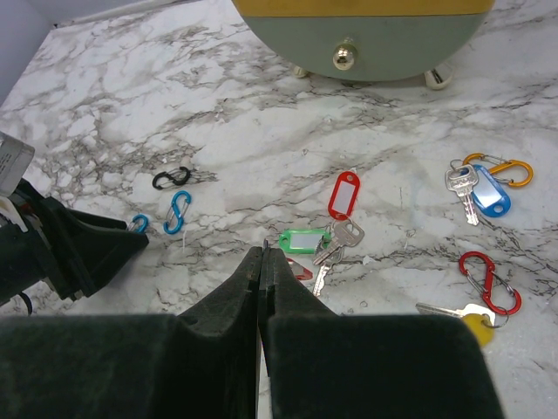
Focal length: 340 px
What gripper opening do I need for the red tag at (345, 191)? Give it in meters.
Approximately 0.022 m

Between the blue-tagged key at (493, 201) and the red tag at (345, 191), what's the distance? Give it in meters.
Approximately 0.120 m

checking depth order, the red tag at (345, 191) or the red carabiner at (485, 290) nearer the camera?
The red carabiner

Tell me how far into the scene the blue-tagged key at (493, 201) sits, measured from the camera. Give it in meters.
Approximately 0.271 m

